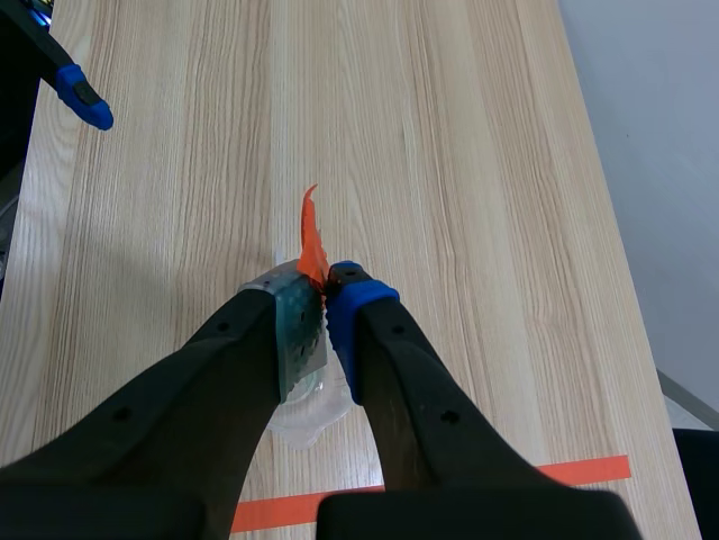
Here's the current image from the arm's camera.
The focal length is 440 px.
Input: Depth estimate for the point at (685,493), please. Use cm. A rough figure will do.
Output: Estimated at 43 cm.
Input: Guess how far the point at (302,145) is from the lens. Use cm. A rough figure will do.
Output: Around 44 cm.
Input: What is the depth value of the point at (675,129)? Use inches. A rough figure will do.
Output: Depth: 28 in.
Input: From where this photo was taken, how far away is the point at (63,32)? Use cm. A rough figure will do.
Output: About 41 cm.
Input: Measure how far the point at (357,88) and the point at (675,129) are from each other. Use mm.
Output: About 565 mm, straight-line.
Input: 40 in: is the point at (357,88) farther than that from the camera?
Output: no
